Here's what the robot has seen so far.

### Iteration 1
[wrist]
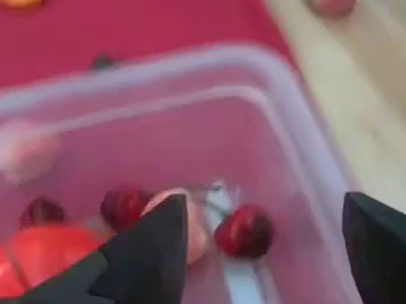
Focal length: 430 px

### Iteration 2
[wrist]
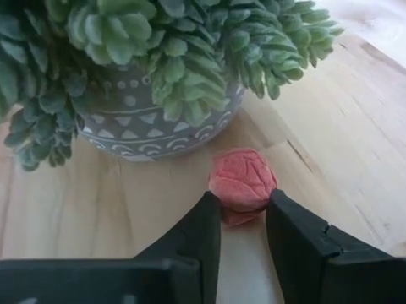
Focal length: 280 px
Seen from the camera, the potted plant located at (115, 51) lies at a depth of 6 centimetres.
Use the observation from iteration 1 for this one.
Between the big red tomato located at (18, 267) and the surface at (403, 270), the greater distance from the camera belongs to the big red tomato located at (18, 267).
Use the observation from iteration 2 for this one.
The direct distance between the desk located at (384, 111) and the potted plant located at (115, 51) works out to 14 centimetres.
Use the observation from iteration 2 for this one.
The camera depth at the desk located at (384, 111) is 14 centimetres.
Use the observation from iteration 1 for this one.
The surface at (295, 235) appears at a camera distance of 16 centimetres.
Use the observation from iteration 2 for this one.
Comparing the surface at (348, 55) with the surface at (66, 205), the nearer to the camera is the surface at (66, 205).
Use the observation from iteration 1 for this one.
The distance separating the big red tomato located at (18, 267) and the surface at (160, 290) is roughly 8 centimetres.
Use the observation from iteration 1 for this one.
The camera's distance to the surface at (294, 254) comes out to 16 centimetres.
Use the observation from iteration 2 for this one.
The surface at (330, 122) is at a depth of 14 centimetres.
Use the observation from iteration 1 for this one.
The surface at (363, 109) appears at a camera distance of 23 centimetres.
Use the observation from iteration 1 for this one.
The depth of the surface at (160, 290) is 8 centimetres.
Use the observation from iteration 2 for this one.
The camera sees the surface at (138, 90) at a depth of 9 centimetres.
